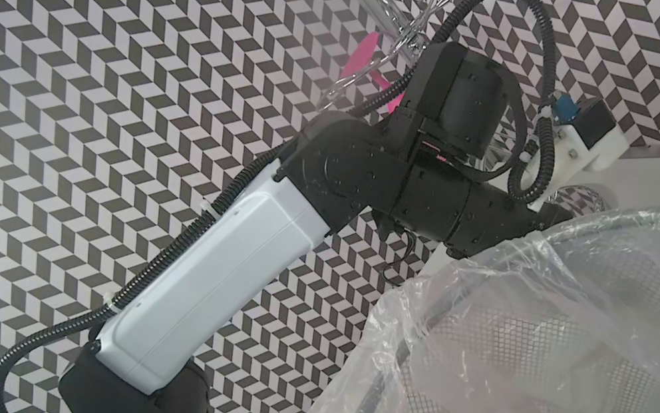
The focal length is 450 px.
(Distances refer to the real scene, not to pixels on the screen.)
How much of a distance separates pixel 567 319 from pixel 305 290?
58.8cm

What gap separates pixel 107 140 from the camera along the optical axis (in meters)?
0.656

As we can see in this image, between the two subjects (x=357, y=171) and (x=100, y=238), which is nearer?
(x=357, y=171)

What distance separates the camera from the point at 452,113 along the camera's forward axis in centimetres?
31.6

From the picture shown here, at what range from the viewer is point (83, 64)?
0.641 meters

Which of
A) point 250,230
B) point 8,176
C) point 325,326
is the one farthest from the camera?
point 325,326

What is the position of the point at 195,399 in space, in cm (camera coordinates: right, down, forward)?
(-10.8, 14.7, 35.2)

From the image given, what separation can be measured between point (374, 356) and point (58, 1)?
0.626m

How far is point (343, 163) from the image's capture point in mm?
306

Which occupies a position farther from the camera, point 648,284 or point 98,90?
point 98,90

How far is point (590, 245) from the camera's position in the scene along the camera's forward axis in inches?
8.16

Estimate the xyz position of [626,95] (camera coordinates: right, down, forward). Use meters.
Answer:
(0.364, -0.124, 0.555)

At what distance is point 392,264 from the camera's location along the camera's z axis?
849 millimetres

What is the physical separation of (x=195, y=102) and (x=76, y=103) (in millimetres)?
156

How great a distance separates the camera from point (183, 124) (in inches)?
27.35

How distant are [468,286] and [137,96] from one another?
583 millimetres

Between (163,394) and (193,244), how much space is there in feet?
0.363

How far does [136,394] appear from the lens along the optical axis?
310mm

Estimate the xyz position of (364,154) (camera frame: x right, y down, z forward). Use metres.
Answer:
(0.025, -0.031, 0.308)

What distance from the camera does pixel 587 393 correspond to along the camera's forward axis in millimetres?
256

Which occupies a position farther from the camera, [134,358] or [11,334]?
[11,334]

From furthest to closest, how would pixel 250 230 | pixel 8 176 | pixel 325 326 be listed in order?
pixel 325 326
pixel 8 176
pixel 250 230

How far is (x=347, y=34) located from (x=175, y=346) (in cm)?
61.2
